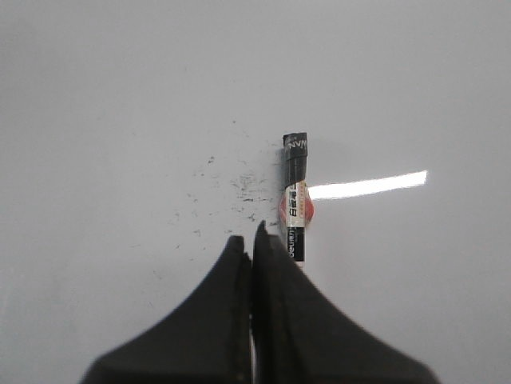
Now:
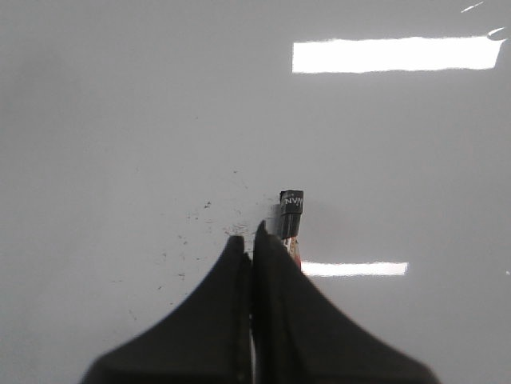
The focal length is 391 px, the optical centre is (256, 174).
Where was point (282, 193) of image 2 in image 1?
[285, 137]
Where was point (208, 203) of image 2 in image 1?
[212, 158]
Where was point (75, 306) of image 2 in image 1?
[101, 273]
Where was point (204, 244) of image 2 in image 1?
[213, 199]
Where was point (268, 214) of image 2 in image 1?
[273, 159]
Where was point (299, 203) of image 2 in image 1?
[304, 146]
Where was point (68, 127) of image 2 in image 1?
[56, 100]
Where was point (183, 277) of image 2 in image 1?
[198, 233]
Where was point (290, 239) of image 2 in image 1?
[298, 184]
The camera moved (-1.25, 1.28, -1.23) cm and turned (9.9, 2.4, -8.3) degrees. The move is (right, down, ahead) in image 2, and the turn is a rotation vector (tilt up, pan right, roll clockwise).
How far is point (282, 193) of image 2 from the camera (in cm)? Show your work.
In image 1: (285, 137)
Lens distortion: small
Without the rotation = (285, 137) rotated by (-9.9, -2.4, 8.3) degrees = (269, 208)
Disparity in y = 208 - 193 = 15 px
Pixels from centre = 208 - 174 = 34 px
Depth = (focal length * move down - pixels from centre * move ahead) / disparity = (391 * 1.28 - 34 * (-1.23)) / 15 = (500.48 - (-41.82)) / 15 = 542.3 / 15 = 36.2 cm
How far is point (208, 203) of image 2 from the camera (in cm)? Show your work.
In image 1: (212, 158)
Lens distortion: small
Without the rotation = (212, 158) rotated by (-9.9, -2.4, 8.3) degrees = (193, 218)
Disparity in x = 193 - 208 = -15 px
Pixels from centre = 193 - 256 = -63 px
Depth = (focal length * move right - pixels from centre * move ahead) / disparity = (391 * (-1.25) - (-63) * (-1.23)) / (-15) = (-488.75 - 77.49) / (-15) = -566.24 / (-15) = 37.7 cm
